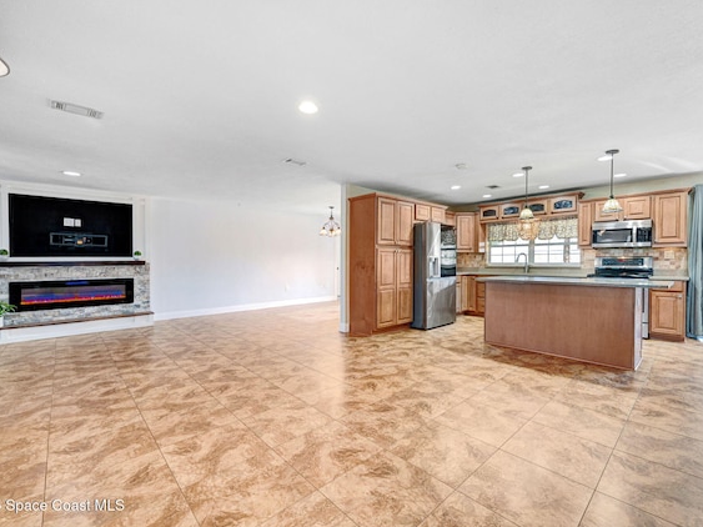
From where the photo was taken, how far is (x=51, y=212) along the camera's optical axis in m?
5.68

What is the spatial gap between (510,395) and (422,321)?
9.41 feet

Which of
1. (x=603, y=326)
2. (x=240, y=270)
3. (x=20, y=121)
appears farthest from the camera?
(x=240, y=270)

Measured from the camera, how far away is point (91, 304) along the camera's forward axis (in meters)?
5.97

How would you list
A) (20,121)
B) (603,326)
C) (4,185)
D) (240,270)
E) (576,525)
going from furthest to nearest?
(240,270), (4,185), (603,326), (20,121), (576,525)

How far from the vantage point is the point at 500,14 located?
1.70 metres

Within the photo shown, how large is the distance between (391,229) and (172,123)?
349cm

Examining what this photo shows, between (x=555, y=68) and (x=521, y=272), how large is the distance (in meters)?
5.45

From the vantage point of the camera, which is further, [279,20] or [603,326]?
[603,326]

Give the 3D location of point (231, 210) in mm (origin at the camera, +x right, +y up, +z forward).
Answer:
(-2934, 1294, 7868)

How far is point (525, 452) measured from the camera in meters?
2.07

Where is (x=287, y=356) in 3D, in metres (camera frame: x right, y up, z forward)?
(-0.84, -1.23, 4.22)

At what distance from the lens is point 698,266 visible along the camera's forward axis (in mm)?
4883

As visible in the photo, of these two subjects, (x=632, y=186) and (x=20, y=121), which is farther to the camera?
(x=632, y=186)

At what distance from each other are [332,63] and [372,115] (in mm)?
852

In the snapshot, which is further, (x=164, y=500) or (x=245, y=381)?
(x=245, y=381)

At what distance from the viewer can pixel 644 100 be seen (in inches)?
102

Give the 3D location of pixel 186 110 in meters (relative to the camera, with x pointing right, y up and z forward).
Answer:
(-1.44, 1.34, 2.82)

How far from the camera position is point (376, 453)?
6.81ft

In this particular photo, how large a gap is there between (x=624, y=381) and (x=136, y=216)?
8.12 m

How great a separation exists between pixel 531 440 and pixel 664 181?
5634mm

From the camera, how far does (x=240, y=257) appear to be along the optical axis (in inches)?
319

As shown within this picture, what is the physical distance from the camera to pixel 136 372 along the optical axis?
3.64m
